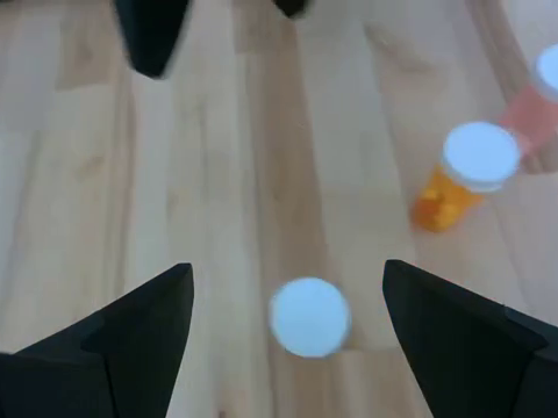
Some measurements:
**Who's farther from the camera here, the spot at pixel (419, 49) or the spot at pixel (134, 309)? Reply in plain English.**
I'd go with the spot at pixel (419, 49).

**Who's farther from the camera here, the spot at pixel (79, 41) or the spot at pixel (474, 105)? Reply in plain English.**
I'd go with the spot at pixel (79, 41).

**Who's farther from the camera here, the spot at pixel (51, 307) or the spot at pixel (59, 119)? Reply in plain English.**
I'd go with the spot at pixel (59, 119).

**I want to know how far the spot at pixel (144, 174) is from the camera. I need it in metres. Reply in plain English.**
About 0.225m from the camera.

